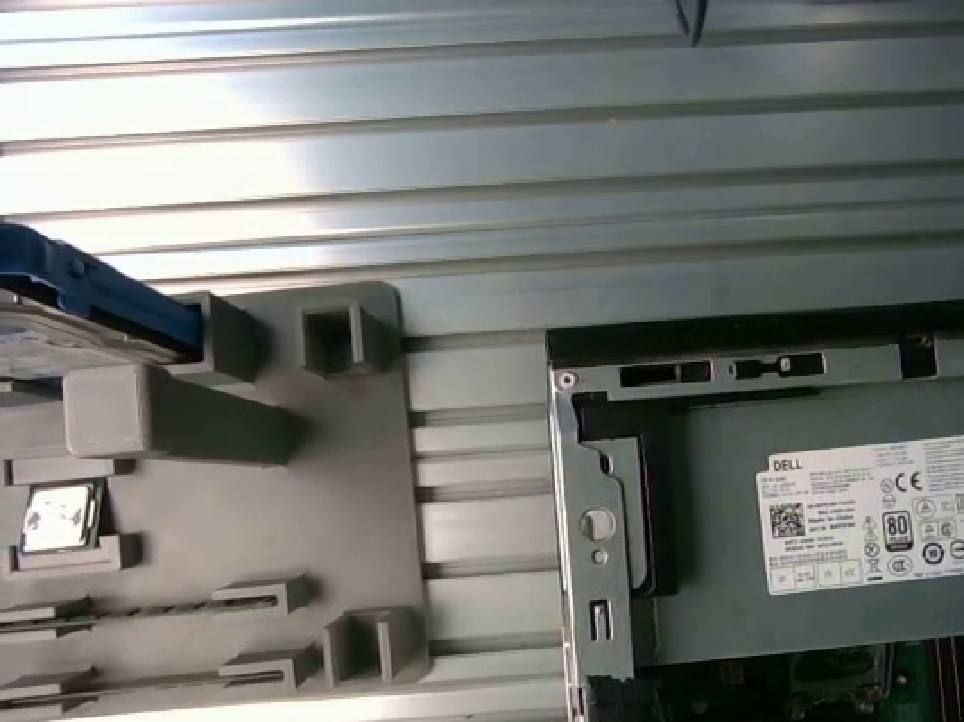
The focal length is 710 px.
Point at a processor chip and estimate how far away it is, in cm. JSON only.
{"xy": [61, 515], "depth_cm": 34.8}
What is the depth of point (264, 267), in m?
0.372
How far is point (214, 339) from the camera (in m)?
0.329
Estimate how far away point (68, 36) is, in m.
0.375
